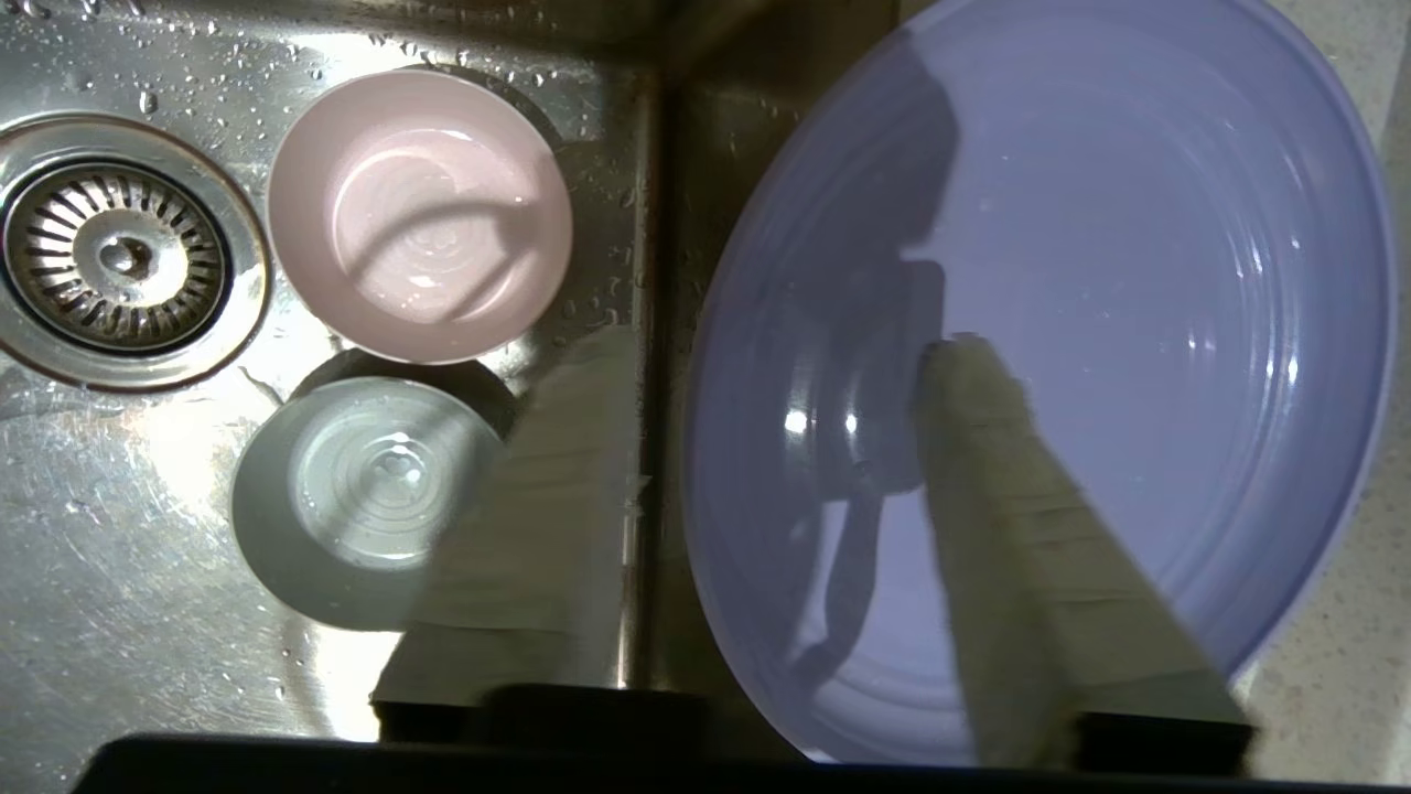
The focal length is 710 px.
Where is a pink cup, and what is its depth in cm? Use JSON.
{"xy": [418, 215], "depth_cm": 32.8}
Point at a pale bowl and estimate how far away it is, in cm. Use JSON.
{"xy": [365, 495], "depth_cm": 35.2}
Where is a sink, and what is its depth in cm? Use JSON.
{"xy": [111, 619], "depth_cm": 34.2}
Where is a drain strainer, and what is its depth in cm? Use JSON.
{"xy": [115, 255], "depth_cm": 32.1}
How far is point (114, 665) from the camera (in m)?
0.34
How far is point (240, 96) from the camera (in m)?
0.32
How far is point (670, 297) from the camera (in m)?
0.37
